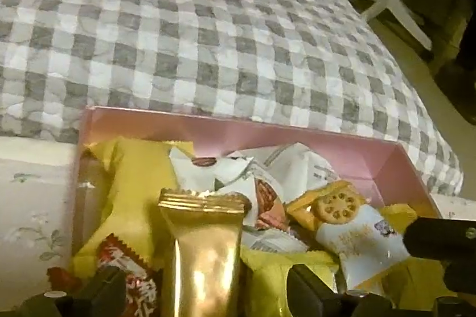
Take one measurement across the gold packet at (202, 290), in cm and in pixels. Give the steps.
Actual size ≈ 3.2 cm
Endpoints: (163, 290), (238, 290)
Size in the image = 238 - 163 = 75 px
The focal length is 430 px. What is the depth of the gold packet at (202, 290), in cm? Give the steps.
Depth = focal length · actual size / size in the image = 430 · 3.2 / 75 = 18.3 cm
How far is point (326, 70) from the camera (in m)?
0.330
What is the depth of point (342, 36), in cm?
37.8
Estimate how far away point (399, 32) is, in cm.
160.0
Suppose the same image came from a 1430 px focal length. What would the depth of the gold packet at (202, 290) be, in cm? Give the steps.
Depth = focal length · actual size / size in the image = 1430 · 3.2 / 75 = 61.0 cm
